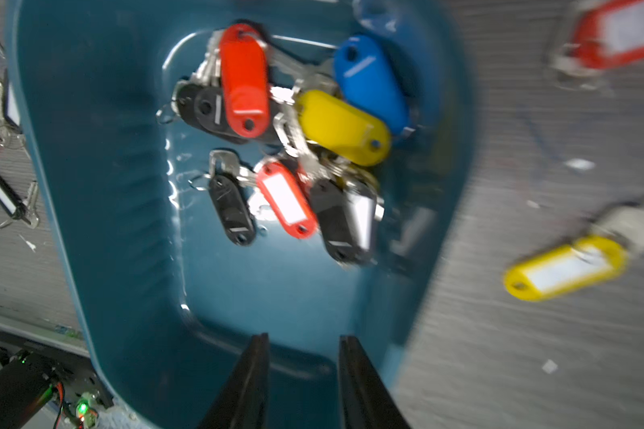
### If an object sitting exactly at the photo's centre swapped places with the yellow fob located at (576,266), which way would that object move, right or left?
right

### A horizontal scan of the image sees the yellow-tagged key located at (347,131) before the yellow fob. At which edge, left or right, does the scan finish?
right

### To slide the yellow-tagged key located at (347,131) away from the black-tagged key located at (229,204), which way should I push it, right or left, from the camera's view?
right

